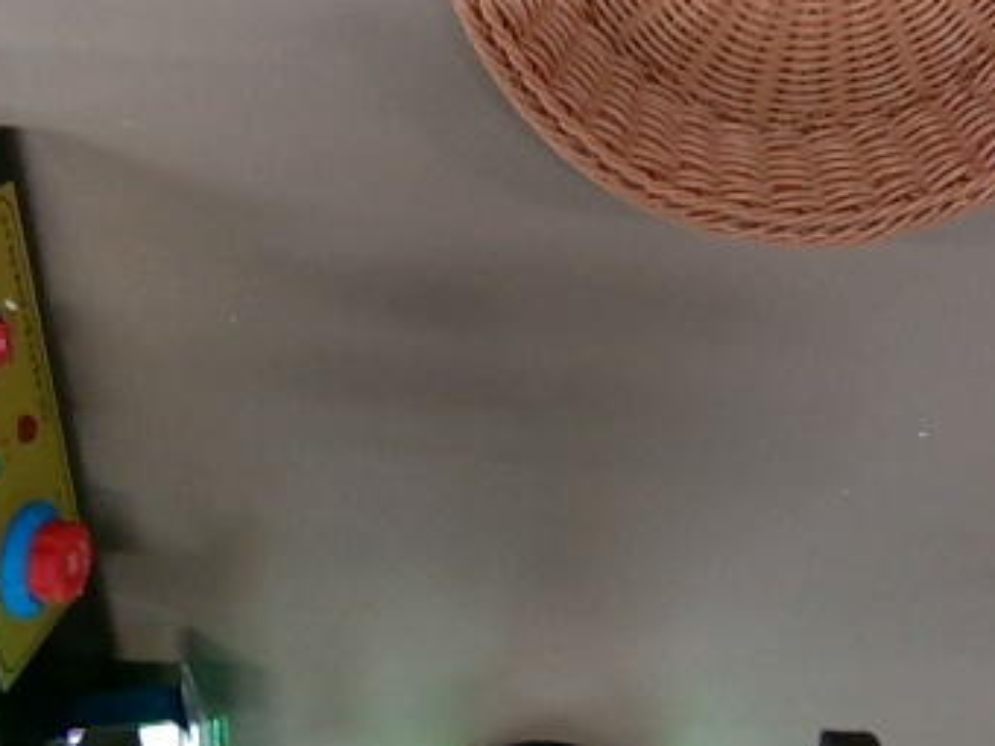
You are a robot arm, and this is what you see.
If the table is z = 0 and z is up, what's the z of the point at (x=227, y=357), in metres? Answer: 0.000
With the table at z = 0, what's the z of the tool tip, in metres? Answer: 0.384
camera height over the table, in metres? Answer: 0.500
